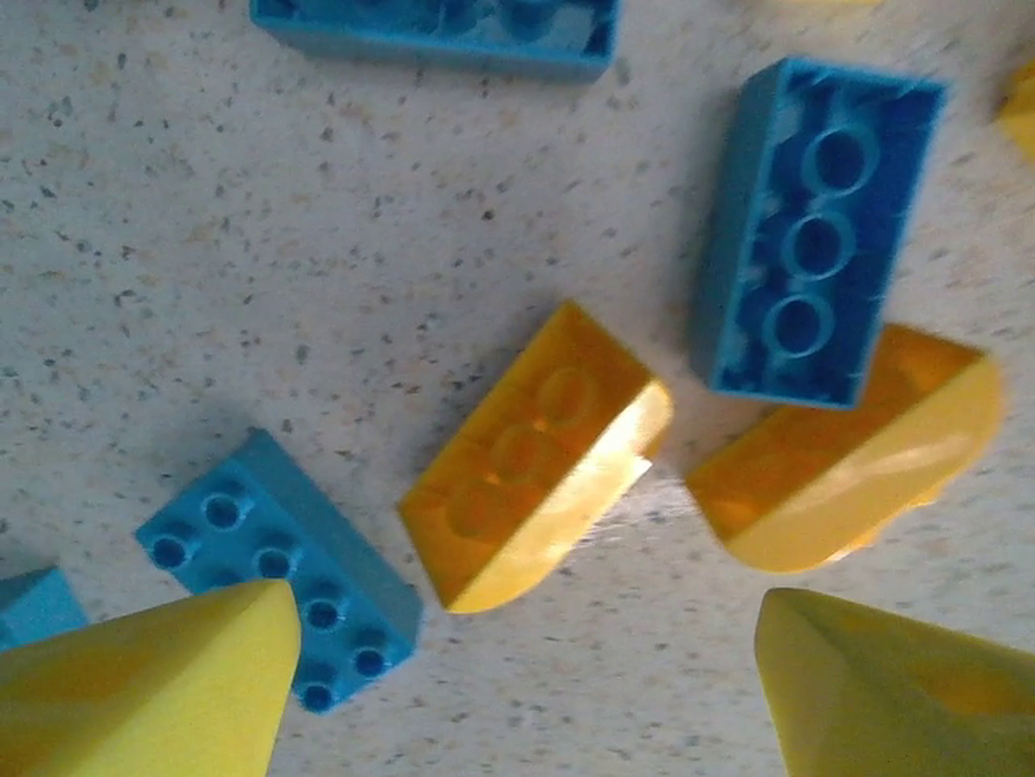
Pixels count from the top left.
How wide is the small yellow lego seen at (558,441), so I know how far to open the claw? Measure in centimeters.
About 3.6 centimetres
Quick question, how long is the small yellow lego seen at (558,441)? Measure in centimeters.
About 6.3 centimetres
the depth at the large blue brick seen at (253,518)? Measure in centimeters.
About 13.8 centimetres
